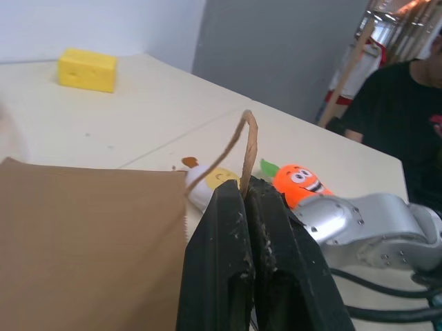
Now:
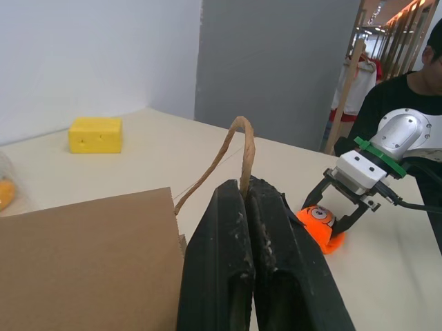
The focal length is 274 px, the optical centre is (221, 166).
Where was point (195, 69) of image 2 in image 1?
[199, 21]
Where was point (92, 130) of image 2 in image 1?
[85, 63]
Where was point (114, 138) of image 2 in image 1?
[108, 75]
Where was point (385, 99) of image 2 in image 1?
[385, 85]
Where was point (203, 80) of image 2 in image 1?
[206, 35]
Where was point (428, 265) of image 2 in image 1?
hidden
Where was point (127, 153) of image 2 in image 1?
[120, 94]
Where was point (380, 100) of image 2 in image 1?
[380, 85]
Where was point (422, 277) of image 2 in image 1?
hidden
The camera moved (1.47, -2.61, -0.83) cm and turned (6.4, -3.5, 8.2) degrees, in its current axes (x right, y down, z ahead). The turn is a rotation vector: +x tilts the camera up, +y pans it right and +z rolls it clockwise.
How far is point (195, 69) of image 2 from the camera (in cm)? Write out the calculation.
In image 1: (199, 21)
Lens distortion: small
Corrected for the turn = (199, 21) rotated by (-6.4, 3.5, -8.2) degrees = (199, 62)
Parallax in y = 62 − 69 = -7 px, too small to triangulate
Depth by eye ≈ 102.2 cm
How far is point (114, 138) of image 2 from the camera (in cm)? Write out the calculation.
In image 1: (108, 75)
Lens distortion: small
Corrected for the turn = (108, 75) rotated by (-6.4, 3.5, -8.2) degrees = (121, 124)
Parallax in y = 124 − 138 = -14 px
Pixels from centre = 124 − 166 = -42 px
Depth = (focal length × move down − pixels from centre × move ahead) / parallax = (274 × (-2.61) − (-42) × (-0.83)) / (-14) = (-715.14 − 34.86) / (-14) = -750 / (-14) = 53.6 cm
